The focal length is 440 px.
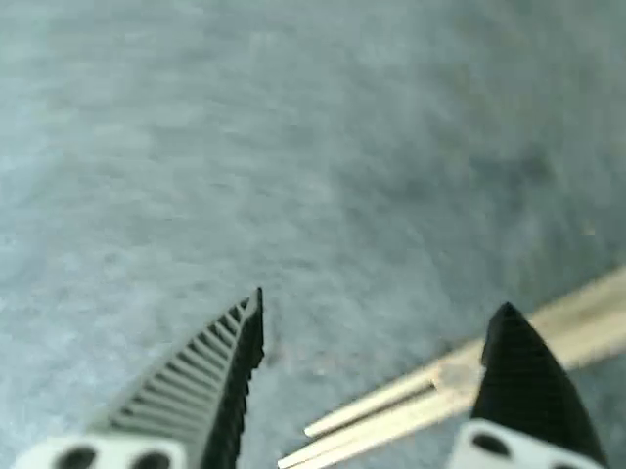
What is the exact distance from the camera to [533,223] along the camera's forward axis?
18.2 cm

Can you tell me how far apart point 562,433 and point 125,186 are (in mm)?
176

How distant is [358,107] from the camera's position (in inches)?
6.94

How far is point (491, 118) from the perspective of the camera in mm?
175

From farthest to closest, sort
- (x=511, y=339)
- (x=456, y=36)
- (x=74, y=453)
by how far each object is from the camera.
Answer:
1. (x=456, y=36)
2. (x=511, y=339)
3. (x=74, y=453)

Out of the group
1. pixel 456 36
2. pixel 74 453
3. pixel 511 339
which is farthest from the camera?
pixel 456 36

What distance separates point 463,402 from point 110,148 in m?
0.191

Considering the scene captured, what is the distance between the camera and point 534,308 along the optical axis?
18.9 cm

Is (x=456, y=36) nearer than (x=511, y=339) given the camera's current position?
No

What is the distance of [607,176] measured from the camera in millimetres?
176

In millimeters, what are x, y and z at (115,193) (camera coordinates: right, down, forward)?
(-82, -16, 194)

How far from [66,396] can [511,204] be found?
22.5 cm

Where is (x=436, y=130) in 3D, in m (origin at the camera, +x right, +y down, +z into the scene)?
(0.053, -0.040, 0.178)

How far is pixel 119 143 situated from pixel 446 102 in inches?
5.33

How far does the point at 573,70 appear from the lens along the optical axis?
16.9cm

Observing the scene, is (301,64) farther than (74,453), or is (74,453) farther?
(301,64)

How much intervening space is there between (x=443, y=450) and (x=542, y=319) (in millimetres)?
77

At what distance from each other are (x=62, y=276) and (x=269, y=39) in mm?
141

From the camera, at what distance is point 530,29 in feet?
0.549

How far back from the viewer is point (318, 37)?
17.3cm

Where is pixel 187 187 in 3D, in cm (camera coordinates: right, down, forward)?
(-5.0, -1.9, 19.0)

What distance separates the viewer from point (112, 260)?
0.201 metres
